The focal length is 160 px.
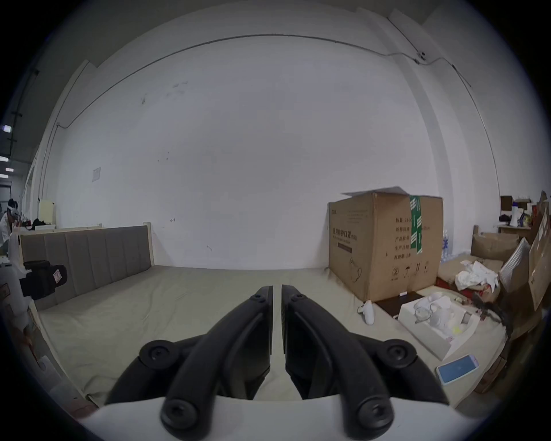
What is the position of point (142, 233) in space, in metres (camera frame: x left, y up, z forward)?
(1.095, -0.105, 1.051)

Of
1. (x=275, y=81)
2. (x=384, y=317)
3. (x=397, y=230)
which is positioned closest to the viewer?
(x=384, y=317)

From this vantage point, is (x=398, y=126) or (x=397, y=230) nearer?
(x=397, y=230)

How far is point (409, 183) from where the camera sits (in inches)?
47.13

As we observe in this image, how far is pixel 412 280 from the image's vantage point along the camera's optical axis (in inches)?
23.25

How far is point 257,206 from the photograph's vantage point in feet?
3.924

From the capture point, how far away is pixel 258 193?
1.194m

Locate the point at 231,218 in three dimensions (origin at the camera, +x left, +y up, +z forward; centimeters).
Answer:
(32.9, 1.4, 119.4)

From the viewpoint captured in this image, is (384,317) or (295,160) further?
(295,160)

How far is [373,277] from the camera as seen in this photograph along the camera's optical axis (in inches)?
23.55

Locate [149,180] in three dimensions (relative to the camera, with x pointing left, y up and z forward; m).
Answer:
(1.153, 0.371, 1.170)

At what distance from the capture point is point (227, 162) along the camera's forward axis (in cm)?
118.4

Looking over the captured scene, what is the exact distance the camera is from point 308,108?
1176 mm

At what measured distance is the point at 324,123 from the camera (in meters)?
1.182

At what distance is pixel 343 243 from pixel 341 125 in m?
1.007

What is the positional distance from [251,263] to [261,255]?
0.339ft

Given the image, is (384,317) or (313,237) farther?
(313,237)

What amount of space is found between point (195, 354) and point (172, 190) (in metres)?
1.440

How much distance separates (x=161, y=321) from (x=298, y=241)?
999 mm

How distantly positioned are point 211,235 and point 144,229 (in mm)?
612

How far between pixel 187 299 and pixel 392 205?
1.039m

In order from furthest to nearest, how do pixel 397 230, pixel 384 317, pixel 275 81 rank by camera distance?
pixel 275 81 > pixel 397 230 > pixel 384 317

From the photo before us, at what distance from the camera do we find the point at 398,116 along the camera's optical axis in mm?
1164
